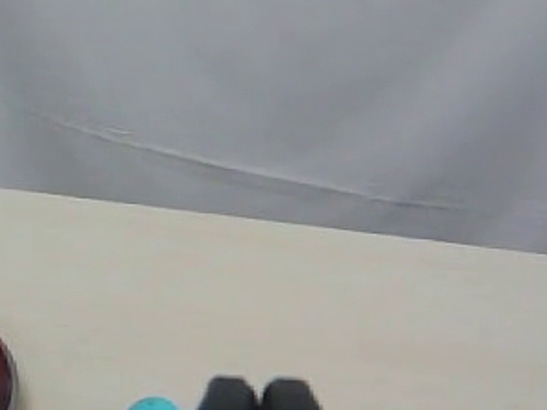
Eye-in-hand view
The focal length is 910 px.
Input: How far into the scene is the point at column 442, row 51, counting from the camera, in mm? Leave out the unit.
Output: 1001
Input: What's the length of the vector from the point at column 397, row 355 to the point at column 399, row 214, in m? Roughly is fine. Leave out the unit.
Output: 0.54
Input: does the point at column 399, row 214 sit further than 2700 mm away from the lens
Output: No
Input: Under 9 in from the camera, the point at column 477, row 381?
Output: No
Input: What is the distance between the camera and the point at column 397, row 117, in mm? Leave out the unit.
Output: 1042
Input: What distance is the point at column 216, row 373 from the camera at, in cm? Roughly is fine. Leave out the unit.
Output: 53
